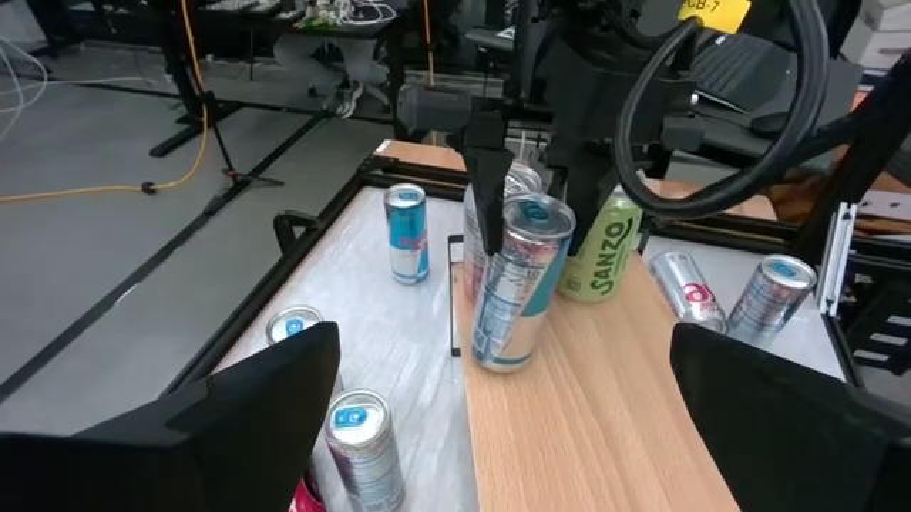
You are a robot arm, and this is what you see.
In camera coordinates, the tall silver-and-blue can near <515, 285> has a depth of 30.6 cm.
In the photo, the tall silver-and-blue can near <515, 285> is found to the right of the gripper.
In the pointing direction, the distance still to close between the jaws and the green can near <605, 249> is 26.1 cm.
In the left-right direction, the green can near <605, 249> is displaced from the claw by 10.9 cm right.
